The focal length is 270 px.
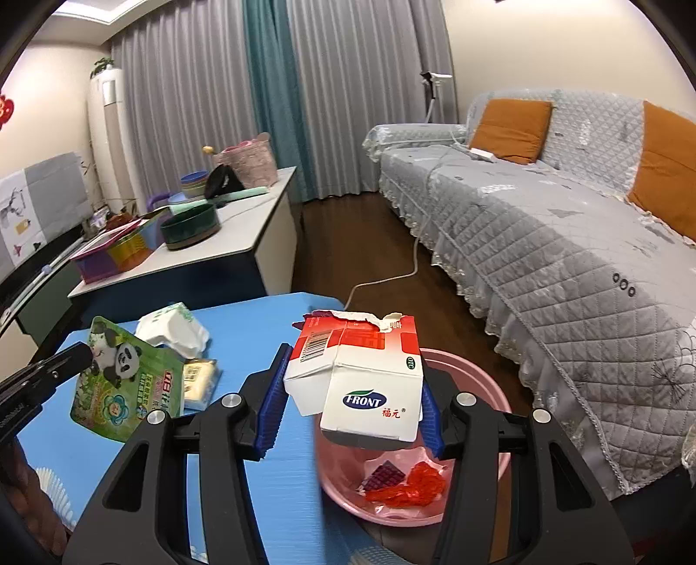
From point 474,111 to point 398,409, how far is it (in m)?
2.011

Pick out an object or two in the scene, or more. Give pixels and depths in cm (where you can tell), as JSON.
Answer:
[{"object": "green panda pouch", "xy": [126, 378]}, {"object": "pink basin", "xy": [483, 391]}, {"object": "blue table", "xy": [244, 330], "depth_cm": 40.3}, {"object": "red wrapper", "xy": [413, 486], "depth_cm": 36.9}]

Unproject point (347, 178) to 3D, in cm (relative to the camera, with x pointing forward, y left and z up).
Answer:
(217.5, 0.3, 91.6)

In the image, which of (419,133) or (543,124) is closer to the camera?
(543,124)

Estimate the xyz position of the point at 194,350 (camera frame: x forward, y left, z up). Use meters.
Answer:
(0.329, 0.220, -0.094)

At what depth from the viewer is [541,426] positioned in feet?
0.183

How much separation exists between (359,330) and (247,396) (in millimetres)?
54

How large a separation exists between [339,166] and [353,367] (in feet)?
7.436

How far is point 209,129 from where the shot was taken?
68.90 inches

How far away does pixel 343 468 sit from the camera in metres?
0.358

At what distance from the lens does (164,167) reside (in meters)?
1.822

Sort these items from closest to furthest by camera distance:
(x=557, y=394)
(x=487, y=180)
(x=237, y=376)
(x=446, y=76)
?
1. (x=237, y=376)
2. (x=557, y=394)
3. (x=487, y=180)
4. (x=446, y=76)

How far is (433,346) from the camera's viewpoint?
2.423 ft

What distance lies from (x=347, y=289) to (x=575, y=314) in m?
0.815

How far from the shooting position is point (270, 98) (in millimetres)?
1670

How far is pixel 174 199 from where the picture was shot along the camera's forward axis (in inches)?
33.88

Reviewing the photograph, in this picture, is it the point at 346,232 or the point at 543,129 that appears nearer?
the point at 543,129

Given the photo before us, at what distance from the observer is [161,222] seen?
0.554 m
